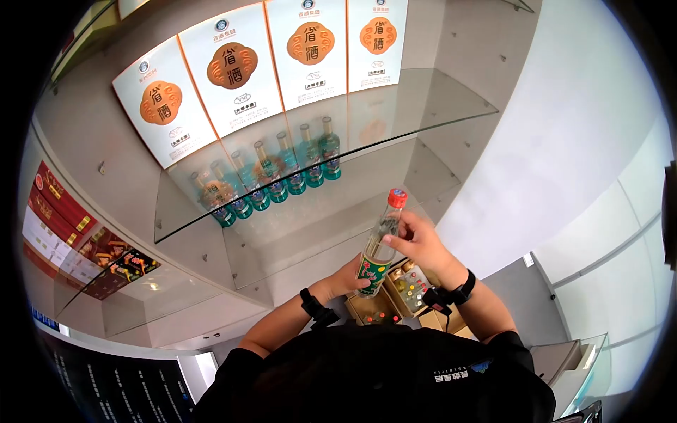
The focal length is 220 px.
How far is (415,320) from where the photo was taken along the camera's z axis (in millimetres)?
1427

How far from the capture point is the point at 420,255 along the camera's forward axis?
0.343 meters

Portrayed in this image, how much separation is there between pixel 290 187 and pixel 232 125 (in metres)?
0.399

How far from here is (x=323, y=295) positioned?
0.448m

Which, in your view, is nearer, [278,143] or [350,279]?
[350,279]

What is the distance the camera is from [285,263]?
1.165 meters

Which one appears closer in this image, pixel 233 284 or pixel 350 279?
pixel 350 279

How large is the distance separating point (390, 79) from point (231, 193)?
60.8cm

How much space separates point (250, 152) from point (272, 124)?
111mm

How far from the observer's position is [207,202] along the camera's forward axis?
596mm

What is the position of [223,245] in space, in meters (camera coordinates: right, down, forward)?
(-0.476, 0.112, 0.715)

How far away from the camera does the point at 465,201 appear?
901mm

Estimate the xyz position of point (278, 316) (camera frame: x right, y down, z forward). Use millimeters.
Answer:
(-146, 208, 398)

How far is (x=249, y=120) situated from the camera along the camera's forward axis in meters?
0.432

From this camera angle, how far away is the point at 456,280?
0.338m

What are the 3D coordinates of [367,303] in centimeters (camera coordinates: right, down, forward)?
(14.4, 68.9, 160.7)

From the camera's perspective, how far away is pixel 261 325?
381 millimetres

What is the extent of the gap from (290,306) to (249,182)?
1.391 ft

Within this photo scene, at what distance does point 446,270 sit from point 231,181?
0.650m

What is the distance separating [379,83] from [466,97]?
37.4 cm
